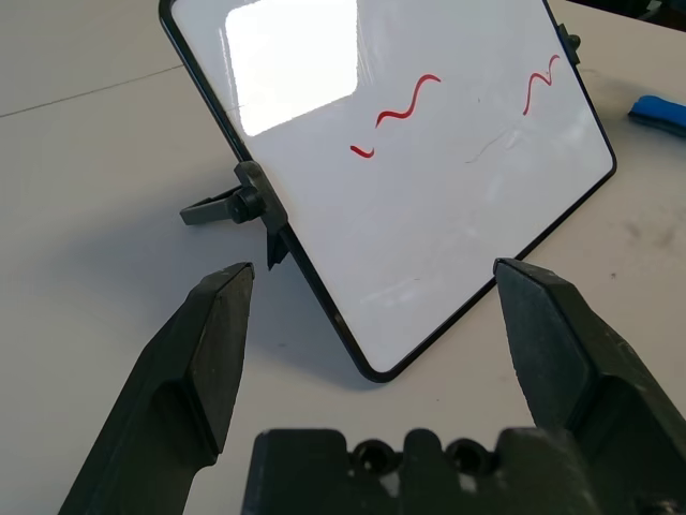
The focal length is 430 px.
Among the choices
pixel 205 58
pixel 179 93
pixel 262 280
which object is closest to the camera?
pixel 205 58

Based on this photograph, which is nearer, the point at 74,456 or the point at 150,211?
the point at 74,456

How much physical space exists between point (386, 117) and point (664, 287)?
0.111 metres

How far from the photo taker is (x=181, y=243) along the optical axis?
148 millimetres

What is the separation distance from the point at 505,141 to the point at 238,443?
0.412 ft

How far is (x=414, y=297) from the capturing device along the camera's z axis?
0.388 ft

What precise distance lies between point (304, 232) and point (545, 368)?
0.060 metres

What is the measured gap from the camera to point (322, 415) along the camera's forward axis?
0.110 m

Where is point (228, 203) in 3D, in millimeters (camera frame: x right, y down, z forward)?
(-26, -13, 96)

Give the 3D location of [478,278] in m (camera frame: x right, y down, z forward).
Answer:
(0.042, 0.006, 0.132)

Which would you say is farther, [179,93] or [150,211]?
[179,93]

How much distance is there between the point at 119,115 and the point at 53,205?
6.4cm

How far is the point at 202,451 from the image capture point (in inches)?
2.61

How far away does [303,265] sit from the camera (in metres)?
0.102

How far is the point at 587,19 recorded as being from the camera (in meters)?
0.298

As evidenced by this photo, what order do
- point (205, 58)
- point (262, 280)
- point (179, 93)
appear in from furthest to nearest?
point (179, 93)
point (262, 280)
point (205, 58)

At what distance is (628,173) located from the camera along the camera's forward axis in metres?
0.182

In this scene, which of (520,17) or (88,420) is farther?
(520,17)

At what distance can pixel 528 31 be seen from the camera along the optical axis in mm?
154

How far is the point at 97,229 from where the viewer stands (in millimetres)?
152

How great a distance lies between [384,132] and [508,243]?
5.8 cm

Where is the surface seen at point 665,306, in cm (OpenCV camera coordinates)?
(10.5, 1.5, 13.7)
